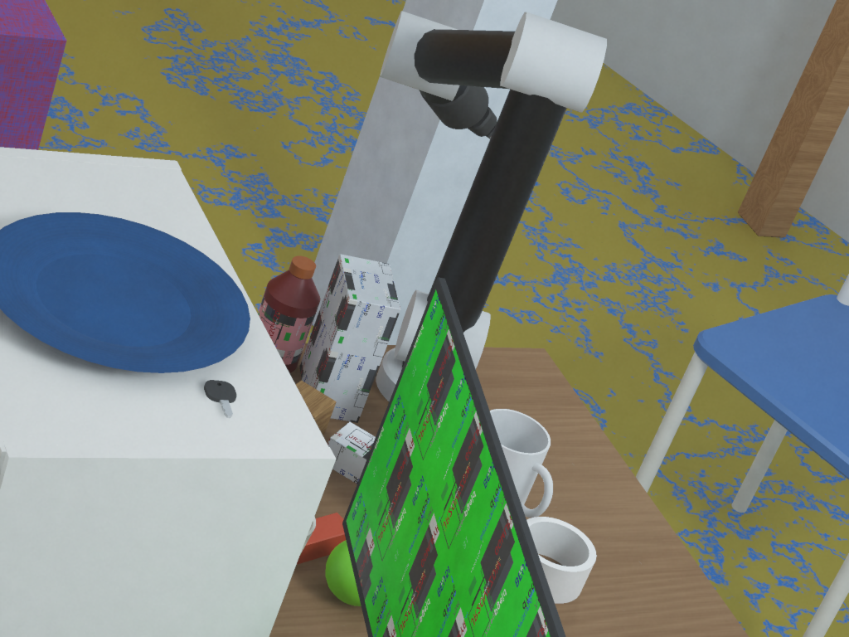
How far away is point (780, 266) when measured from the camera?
4.658 m

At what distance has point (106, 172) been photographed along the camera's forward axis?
1904 mm

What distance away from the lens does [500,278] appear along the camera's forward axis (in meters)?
4.210

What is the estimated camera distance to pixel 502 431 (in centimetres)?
249.1

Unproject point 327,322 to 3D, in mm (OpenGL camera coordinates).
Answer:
(-115, -4, -2507)

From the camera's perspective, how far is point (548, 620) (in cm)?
163.2

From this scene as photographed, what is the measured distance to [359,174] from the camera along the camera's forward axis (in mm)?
3694

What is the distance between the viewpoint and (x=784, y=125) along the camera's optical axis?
4673 mm

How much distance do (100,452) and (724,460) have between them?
8.155ft

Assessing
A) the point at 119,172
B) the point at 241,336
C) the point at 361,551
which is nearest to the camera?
the point at 241,336

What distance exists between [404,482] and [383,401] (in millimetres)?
598

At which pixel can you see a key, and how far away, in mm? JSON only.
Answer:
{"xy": [221, 394], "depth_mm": 1668}

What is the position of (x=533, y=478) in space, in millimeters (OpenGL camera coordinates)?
(127, -186, -2451)

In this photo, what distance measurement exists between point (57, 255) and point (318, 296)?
0.813 meters

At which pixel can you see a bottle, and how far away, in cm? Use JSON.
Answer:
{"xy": [290, 309], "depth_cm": 252.0}

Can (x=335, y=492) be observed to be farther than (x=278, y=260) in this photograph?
No

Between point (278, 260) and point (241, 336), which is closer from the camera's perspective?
point (241, 336)

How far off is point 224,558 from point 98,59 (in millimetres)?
2906

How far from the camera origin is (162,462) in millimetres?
1583
